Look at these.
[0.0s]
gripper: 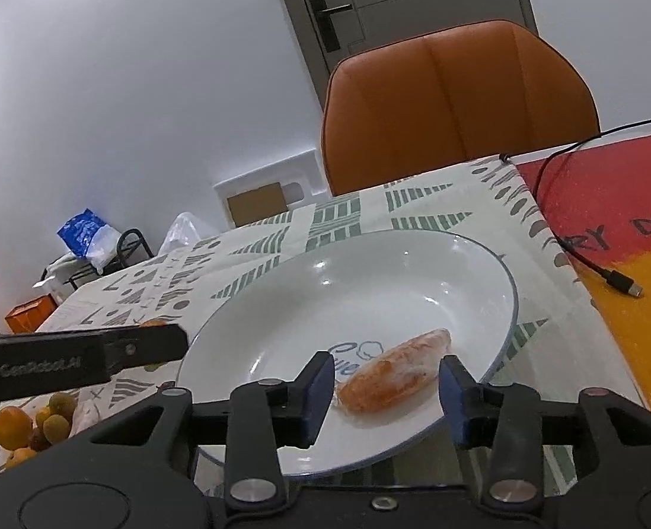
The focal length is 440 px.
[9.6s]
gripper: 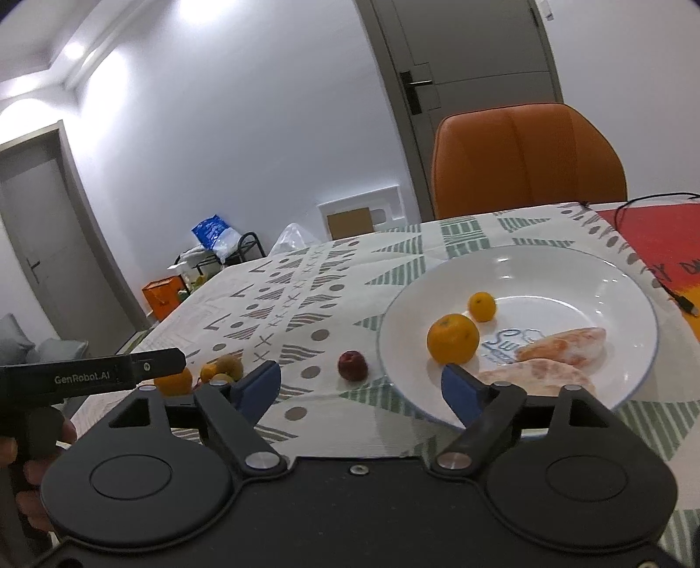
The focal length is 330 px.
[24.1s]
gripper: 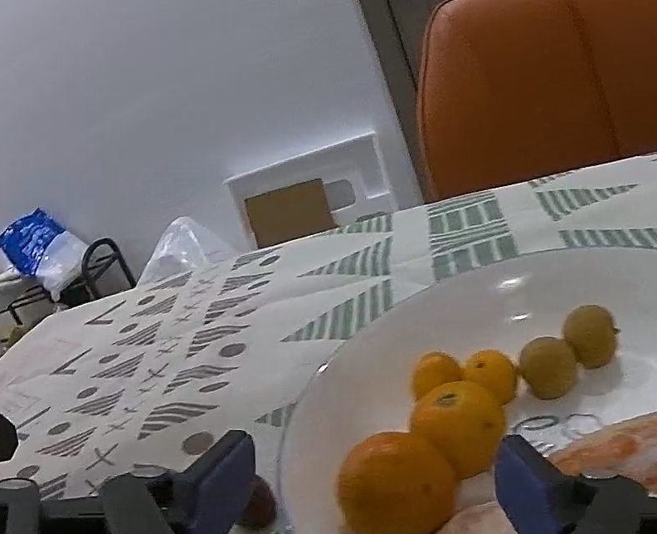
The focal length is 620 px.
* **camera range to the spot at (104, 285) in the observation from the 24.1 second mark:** 198.3 centimetres.
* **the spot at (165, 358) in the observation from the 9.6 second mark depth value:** 19.8 centimetres.
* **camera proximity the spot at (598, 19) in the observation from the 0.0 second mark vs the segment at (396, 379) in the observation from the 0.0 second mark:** The segment at (396, 379) in the observation from the 0.0 second mark.
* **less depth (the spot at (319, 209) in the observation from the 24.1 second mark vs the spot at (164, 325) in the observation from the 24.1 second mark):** The spot at (164, 325) in the observation from the 24.1 second mark.
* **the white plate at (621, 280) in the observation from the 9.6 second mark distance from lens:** 19.7 centimetres.
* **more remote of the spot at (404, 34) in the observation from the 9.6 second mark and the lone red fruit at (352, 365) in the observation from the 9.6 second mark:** The spot at (404, 34) in the observation from the 9.6 second mark.
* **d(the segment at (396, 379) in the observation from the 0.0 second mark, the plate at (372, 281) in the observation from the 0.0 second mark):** 10.9 centimetres.
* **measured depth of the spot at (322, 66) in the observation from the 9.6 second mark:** 139.6 centimetres.
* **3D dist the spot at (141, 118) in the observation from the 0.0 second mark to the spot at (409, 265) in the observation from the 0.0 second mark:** 178.5 centimetres.
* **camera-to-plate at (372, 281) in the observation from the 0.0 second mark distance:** 31.9 centimetres.
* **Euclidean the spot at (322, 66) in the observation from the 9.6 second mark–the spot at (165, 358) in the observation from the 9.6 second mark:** 169.3 centimetres.
